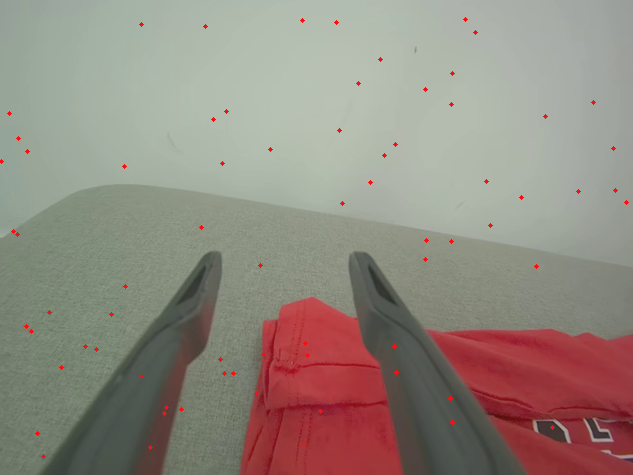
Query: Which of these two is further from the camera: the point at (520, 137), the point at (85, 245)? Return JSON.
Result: {"value": "point at (520, 137)"}
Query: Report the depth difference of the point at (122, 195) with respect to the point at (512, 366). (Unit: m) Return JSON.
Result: {"value_m": 0.158}
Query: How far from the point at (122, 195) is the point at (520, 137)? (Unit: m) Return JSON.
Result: {"value_m": 0.660}
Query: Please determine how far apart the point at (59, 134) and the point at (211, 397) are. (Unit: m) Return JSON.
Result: {"value_m": 0.610}
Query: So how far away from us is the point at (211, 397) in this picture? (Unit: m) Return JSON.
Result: {"value_m": 0.195}
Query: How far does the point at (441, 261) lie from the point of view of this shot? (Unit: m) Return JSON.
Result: {"value_m": 0.396}
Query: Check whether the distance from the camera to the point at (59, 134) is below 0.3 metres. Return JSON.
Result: {"value": false}
